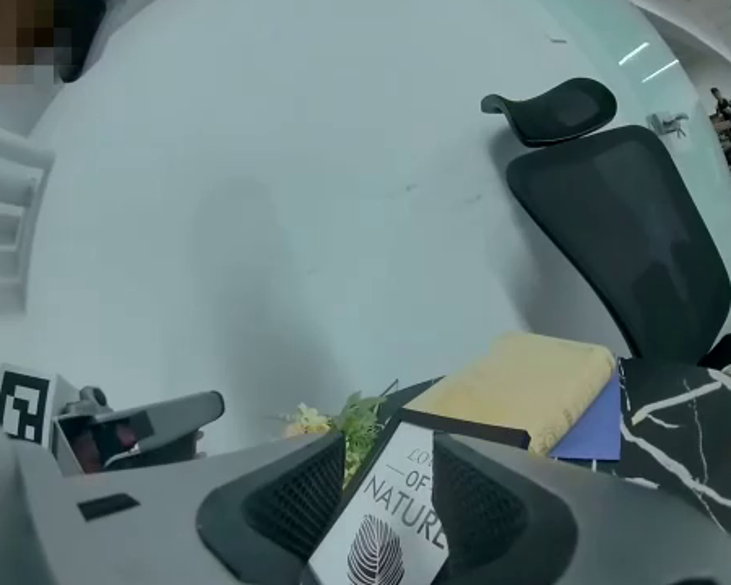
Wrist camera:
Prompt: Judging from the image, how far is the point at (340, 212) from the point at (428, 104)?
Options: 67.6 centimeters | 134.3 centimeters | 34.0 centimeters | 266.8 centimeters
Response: 34.0 centimeters

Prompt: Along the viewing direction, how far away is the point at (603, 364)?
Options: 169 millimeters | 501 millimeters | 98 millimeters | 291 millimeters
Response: 169 millimeters

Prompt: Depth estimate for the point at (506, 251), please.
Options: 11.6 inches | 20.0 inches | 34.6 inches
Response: 20.0 inches

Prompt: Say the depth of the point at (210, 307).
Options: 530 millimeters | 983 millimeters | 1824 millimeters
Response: 530 millimeters

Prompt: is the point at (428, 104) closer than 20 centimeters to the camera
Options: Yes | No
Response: No

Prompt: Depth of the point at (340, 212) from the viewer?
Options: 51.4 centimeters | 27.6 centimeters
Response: 51.4 centimeters

